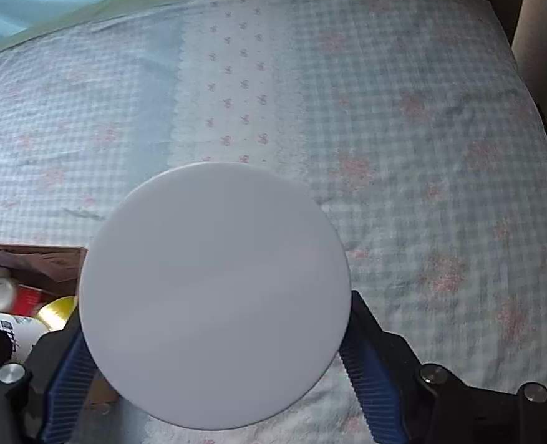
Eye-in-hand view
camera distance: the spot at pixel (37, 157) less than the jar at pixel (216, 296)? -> Nope
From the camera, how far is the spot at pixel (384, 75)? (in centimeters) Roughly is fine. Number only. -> 47
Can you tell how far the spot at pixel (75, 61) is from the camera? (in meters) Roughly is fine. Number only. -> 0.58
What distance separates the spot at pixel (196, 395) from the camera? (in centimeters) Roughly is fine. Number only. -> 8
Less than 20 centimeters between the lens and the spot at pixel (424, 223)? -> Nope
